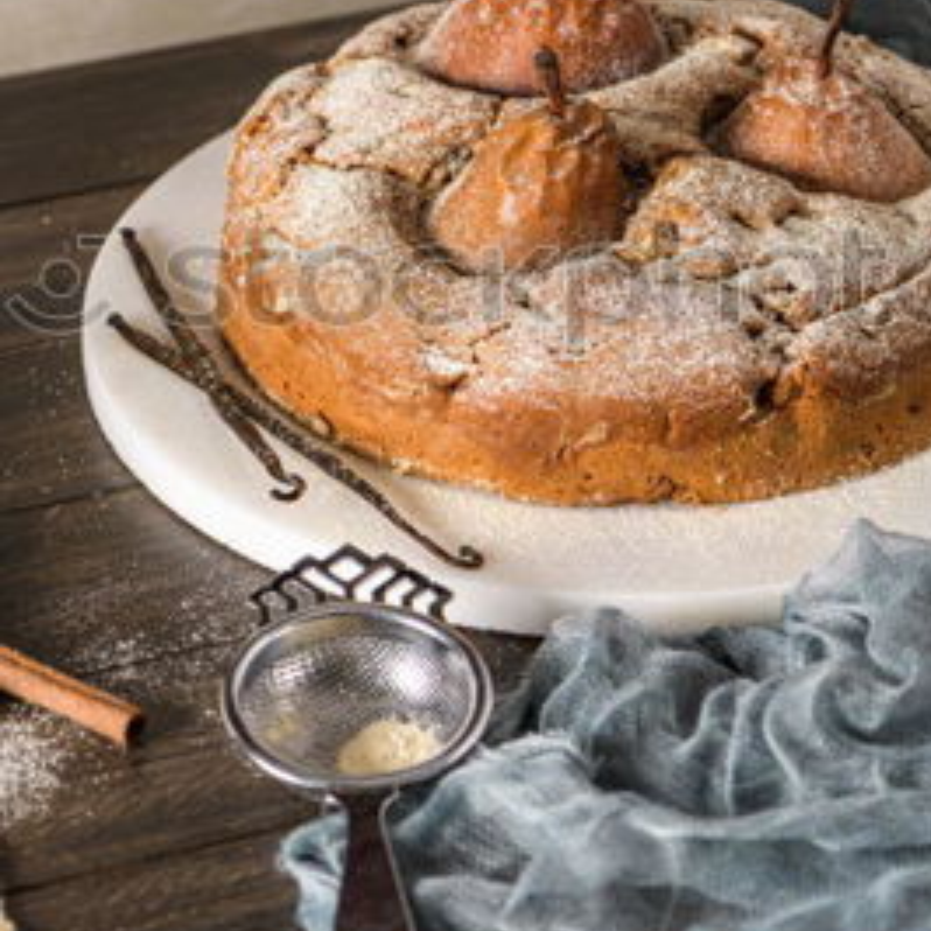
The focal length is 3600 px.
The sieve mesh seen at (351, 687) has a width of 0.063m.
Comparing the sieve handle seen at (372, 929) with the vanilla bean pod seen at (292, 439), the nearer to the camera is the sieve handle.
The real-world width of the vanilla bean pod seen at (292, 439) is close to 0.007m.
